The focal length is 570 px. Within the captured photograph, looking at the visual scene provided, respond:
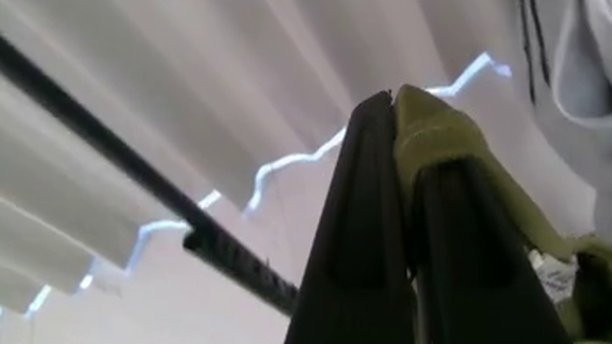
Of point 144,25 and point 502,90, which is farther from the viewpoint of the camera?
point 502,90

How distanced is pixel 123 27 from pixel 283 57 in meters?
0.358

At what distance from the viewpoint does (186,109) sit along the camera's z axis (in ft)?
4.408

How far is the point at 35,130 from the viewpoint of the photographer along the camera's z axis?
1.319 m

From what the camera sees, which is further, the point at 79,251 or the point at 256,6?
the point at 79,251

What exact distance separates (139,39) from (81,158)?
0.396 metres

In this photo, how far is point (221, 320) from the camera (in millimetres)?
1455

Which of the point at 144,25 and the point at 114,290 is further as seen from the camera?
the point at 114,290

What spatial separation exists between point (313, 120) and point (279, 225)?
0.956 feet

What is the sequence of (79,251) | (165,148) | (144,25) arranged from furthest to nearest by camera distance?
1. (79,251)
2. (165,148)
3. (144,25)

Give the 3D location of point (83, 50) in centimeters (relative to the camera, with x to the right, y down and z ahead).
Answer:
(-43.2, -23.9, 113.0)

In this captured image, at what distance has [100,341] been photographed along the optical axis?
1576 millimetres

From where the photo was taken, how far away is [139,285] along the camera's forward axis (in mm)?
1623

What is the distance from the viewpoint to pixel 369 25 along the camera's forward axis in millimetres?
1311

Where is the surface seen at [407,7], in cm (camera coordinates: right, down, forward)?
(23.7, -37.8, 128.2)

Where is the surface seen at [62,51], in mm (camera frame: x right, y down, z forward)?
(-464, -231, 1111)

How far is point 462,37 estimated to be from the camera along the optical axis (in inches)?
55.82

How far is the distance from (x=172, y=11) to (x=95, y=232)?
0.716 m

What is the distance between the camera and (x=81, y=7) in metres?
1.079

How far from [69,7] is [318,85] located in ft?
1.941

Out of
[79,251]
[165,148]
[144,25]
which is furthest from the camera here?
[79,251]

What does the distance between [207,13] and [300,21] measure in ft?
0.663

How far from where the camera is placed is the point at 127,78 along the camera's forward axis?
3.984 ft
